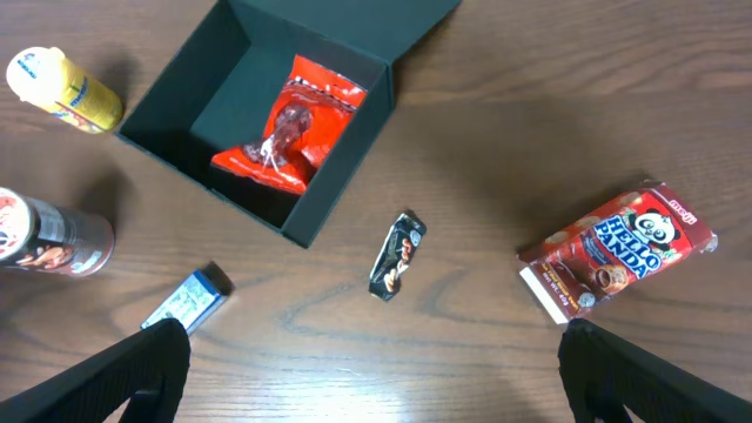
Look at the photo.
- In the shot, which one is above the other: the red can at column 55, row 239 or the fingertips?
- In the shot, the red can at column 55, row 239 is above the fingertips.
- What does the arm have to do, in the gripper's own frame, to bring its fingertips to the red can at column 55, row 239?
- Measured from the fingertips in the gripper's own frame, the red can at column 55, row 239 lies 28.4 cm to the left, 9.2 cm down and 22.1 cm forward.
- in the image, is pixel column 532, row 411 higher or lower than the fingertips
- Pixel column 532, row 411 is lower in the image.
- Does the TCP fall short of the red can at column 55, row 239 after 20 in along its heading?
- no
